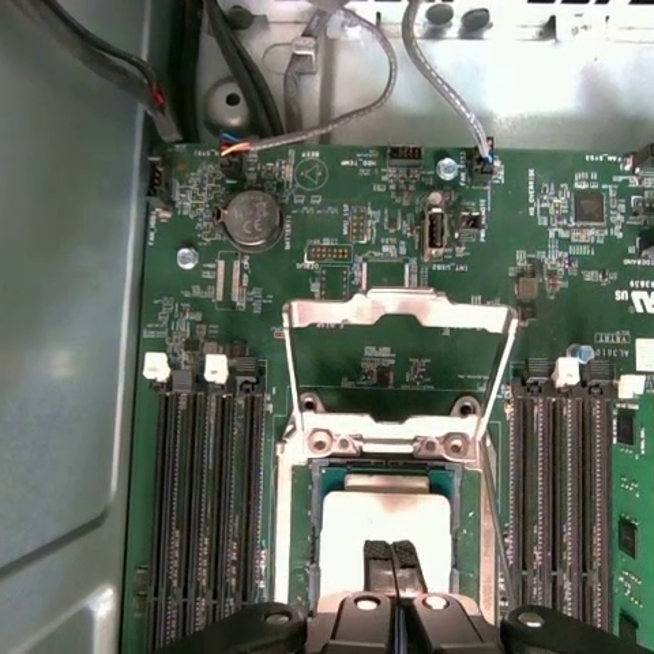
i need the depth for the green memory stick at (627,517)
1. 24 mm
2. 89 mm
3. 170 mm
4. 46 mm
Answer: 3
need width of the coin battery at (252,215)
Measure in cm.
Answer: 2.2 cm
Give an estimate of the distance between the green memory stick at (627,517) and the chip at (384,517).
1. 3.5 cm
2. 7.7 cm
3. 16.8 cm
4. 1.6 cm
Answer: 2
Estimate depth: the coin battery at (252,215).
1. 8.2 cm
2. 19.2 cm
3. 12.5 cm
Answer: 2
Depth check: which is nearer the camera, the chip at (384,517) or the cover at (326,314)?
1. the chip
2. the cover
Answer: 2
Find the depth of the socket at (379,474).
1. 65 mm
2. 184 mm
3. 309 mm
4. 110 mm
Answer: 2
